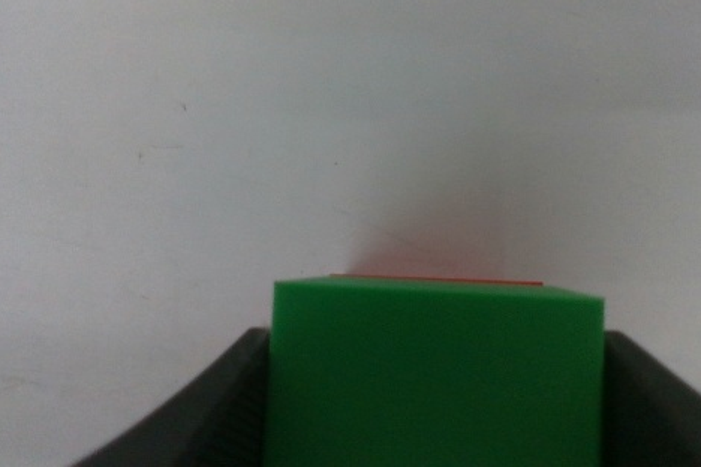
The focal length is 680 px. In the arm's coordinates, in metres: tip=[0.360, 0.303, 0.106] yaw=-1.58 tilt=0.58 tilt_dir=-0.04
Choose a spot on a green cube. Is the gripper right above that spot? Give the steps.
Green cube: pixel (436, 376)
Where the gripper would land: (425, 383)
Error right in the image ≈ 0.000 m
Error up in the image ≈ 0.002 m
Image right, in the arm's axes = (cos(yaw), sin(yaw)) = (cos(-1.58), sin(-1.58)) = (-0.009, -1.000)
Image up, in the arm's axes = (-sin(yaw), cos(yaw)) = (1.000, -0.009)
Move = error right * image right + error up * image up = 0.000 * (-0.009, -1.000) + 0.002 * (1.000, -0.009) = (0.002, 0.000) m
Target = tip + move = (0.360, 0.303) + (0.002, 0.000) = (0.362, 0.303) m
Length of the move = sqrt(0.002^2 + 0.000^2) = 0.002 m
Lined up (within 0.02 m)? 0.002 < 0.02, so yes
